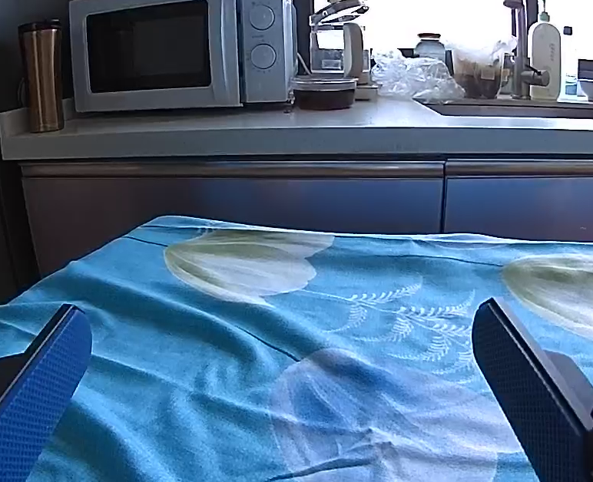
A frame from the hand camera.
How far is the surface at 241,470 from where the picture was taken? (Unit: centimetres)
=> 21.9 centimetres
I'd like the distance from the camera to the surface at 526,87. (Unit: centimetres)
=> 108.5 centimetres
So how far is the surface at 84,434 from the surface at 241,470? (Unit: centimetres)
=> 8.7 centimetres
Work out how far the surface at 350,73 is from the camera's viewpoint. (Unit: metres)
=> 1.036 metres
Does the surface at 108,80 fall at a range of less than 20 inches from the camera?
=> No
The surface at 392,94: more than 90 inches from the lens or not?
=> No
